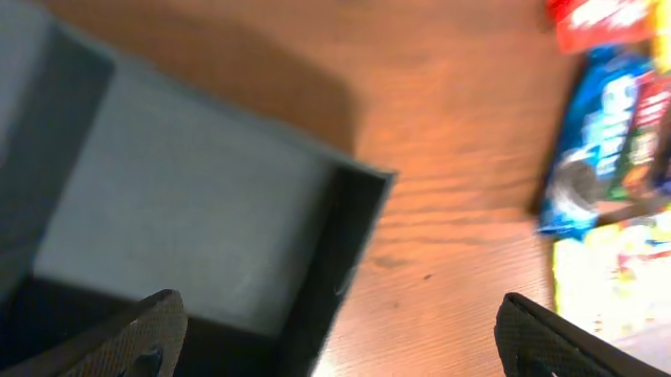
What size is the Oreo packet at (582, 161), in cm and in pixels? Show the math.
Physical span ≈ 18.2 cm
Edge pixels: (557, 234), (622, 53)
Span in pixels = sqrt((622 - 557)^2 + (234 - 53)^2) = 192 px
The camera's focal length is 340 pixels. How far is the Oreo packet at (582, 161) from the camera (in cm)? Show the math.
Depth = focal length * physical span / span in pixels = 340 * 18.2 / 192 = 32.2 cm
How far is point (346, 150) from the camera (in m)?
0.277
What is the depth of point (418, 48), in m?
0.285
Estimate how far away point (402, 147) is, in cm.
29.1
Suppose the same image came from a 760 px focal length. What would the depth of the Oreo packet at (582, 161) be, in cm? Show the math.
Depth = focal length * physical span / span in pixels = 760 * 18.2 / 192 = 72.0 cm
